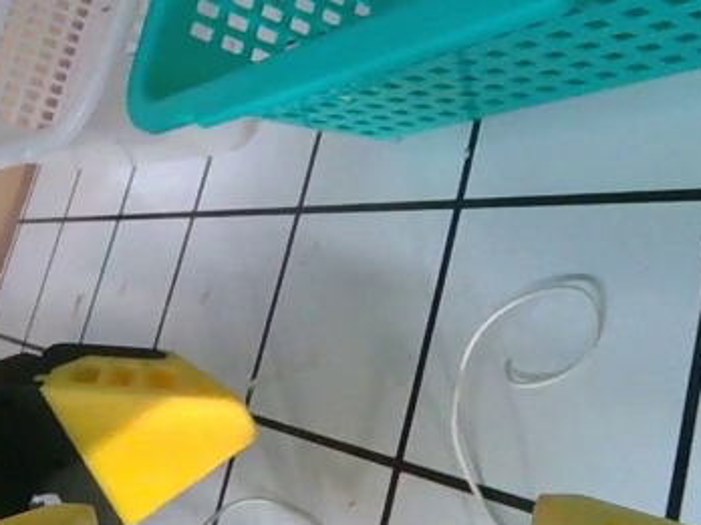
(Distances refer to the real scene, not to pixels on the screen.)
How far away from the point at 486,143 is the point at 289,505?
6.47 inches

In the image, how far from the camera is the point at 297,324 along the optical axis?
1.172ft

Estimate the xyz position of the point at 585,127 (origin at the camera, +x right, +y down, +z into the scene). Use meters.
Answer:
(0.080, -0.046, 0.276)

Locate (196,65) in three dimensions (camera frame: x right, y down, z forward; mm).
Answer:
(-62, -79, 312)

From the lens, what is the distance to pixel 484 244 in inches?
11.52

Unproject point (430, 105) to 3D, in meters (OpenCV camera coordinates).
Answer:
(0.028, -0.056, 0.285)

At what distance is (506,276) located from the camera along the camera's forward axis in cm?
28.1

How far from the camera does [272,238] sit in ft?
1.28

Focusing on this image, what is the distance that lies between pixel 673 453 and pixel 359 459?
0.12m

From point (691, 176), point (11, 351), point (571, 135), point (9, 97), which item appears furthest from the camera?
point (11, 351)

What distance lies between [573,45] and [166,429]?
15.9cm

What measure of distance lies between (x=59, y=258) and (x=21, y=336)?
71 millimetres

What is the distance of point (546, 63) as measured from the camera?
9.39 inches

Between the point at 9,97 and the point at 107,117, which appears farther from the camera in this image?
the point at 9,97

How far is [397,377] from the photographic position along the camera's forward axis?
0.998ft

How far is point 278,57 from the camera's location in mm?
229

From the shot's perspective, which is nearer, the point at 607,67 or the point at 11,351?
the point at 607,67

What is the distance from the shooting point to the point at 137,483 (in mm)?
240

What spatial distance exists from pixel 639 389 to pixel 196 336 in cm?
24.3

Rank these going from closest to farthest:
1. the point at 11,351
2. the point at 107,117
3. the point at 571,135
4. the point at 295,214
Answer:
the point at 571,135
the point at 107,117
the point at 295,214
the point at 11,351

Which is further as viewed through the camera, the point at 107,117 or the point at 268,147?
the point at 268,147

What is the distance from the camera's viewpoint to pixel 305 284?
361 millimetres
